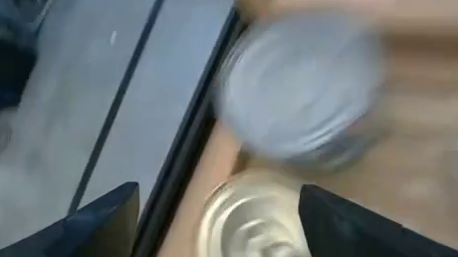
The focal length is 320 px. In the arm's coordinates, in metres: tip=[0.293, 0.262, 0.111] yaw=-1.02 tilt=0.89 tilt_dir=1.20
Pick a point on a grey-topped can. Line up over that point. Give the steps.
Grey-topped can: at (302, 89)
Where the gripper would land: (320, 218)
Gap right in the picture ≈ 0.015 m (as if seen from straight overhead; perspective puts the point's pixel left of the landing spot)
Gap up in the picture ≈ 0.059 m
Picture right, in the arm's axes = (cos(yaw), sin(yaw)) = (cos(-1.02), sin(-1.02)) = (0.523, -0.852)
Picture up, in the arm's axes = (-sin(yaw), cos(yaw)) = (0.852, 0.523)
Move = gap right × picture right + gap up × picture up = 0.015 × (0.523, -0.852) + 0.059 × (0.852, 0.523) = (0.058, 0.018) m
Goal = tip + move = (0.293, 0.262) + (0.058, 0.018) = (0.351, 0.280) m
Length of the move = √(0.058² + 0.018²) = 0.061 m
Lined up before moving (within 0.02 m)? 0.061 ≥ 0.02, so no
